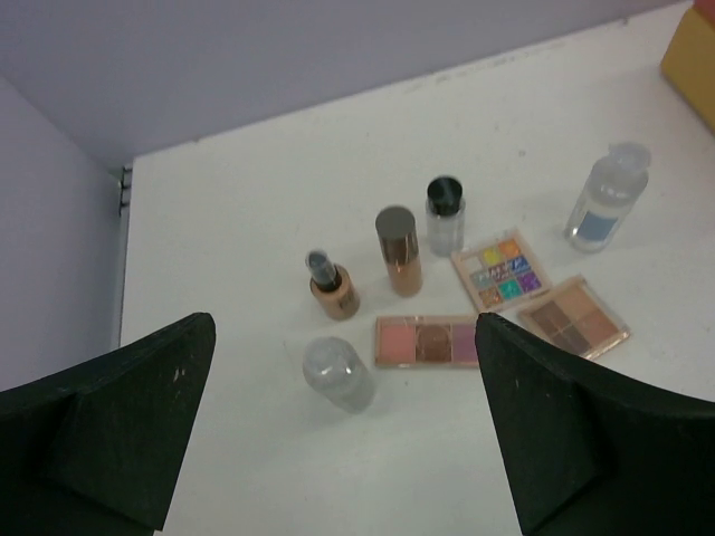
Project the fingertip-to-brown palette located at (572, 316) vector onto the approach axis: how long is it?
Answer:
Approximately 13.0 centimeters.
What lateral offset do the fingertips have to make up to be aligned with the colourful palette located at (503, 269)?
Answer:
Right: 14.1 centimeters.
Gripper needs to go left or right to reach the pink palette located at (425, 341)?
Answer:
Right.
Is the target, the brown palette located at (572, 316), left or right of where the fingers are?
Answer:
Right.
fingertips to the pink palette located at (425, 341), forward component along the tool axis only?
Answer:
Approximately 12.0 centimeters.
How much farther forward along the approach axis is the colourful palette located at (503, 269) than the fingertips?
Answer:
Approximately 18.1 centimeters.
